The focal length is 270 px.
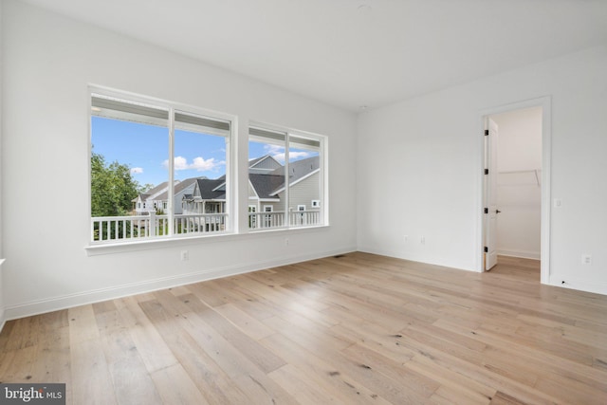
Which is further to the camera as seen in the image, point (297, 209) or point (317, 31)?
point (297, 209)

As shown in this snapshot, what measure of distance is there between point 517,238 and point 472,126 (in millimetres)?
2638

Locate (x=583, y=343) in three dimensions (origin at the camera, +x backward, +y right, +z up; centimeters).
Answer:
(-209, 215, -108)

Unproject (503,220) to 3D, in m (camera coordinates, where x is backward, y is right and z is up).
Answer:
(-5.45, 4.00, -0.36)

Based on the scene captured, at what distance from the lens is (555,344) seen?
2.07 m

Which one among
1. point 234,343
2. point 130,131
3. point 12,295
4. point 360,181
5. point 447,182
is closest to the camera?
point 234,343

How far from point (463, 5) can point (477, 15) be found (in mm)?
263

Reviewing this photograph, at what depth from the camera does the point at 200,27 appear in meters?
2.92

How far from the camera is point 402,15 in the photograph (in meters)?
2.70

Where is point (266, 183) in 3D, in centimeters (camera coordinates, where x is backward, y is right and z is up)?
(-454, -61, 32)

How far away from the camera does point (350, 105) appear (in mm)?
5348

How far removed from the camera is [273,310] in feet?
8.96

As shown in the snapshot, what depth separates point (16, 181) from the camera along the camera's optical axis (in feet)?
8.29

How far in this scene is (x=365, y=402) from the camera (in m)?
1.48

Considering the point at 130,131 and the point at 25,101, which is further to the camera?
the point at 130,131

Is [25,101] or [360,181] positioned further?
[360,181]

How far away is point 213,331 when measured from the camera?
2289 mm

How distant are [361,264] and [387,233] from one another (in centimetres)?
103

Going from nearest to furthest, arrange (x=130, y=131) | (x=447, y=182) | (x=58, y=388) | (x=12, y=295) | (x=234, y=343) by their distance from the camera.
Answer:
1. (x=58, y=388)
2. (x=234, y=343)
3. (x=12, y=295)
4. (x=130, y=131)
5. (x=447, y=182)

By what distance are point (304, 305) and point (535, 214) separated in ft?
16.2

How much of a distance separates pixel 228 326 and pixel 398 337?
4.72 ft

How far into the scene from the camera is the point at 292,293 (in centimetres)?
322

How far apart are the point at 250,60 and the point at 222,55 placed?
36 cm
